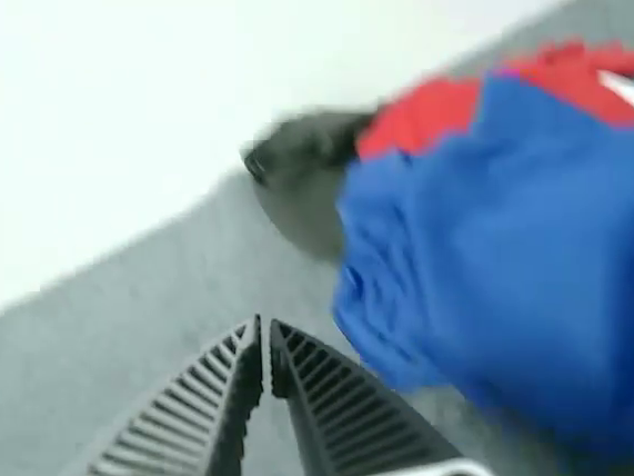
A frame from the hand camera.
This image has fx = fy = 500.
am i right that the spot at (294,313) is further from camera than the spot at (161,331)
Reply YES or NO.
NO
What depth would a depth sensor at the camera report for the spot at (304,106) (inches)? Reply in plain English.
The spot at (304,106) lies at roughly 20.3 in from the camera.
Check which of the spot at (400,360) and the spot at (474,363) is farther from the camera. Reply in plain English.
Of the spot at (400,360) and the spot at (474,363), the camera is farther from the spot at (400,360).
Tell me the distance from the viewpoint to the spot at (328,230). (Unit: inches) Reply in plain English.
The camera sees the spot at (328,230) at a depth of 15.7 in.
Under 20 in from the camera, the spot at (110,30)? Reply YES or NO.
YES
Using depth, how far is the spot at (161,331) from the spot at (400,360) (inches)? Reply in plain English.
Measured point to point, the spot at (161,331) and the spot at (400,360) are 9.4 in apart.
Distance between the spot at (110,30) and the spot at (328,230) please
(Unit: inches) Reply in plain English.
The estimated distance from the spot at (328,230) to the spot at (110,30) is 10.2 in.
